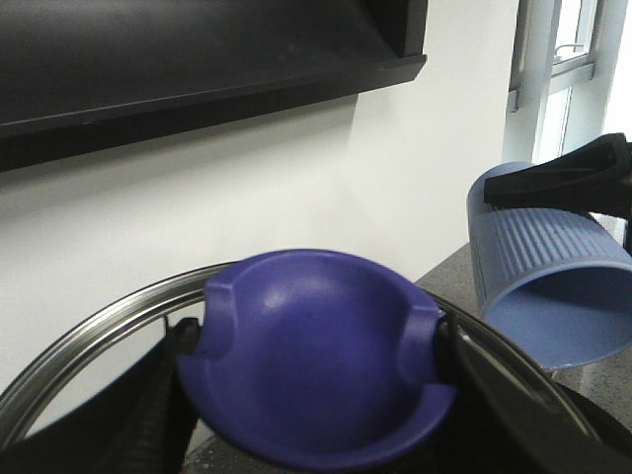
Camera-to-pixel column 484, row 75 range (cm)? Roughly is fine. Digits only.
69

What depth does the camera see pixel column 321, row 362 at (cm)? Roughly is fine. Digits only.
12

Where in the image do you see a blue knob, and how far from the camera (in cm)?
column 316, row 370, 12 cm

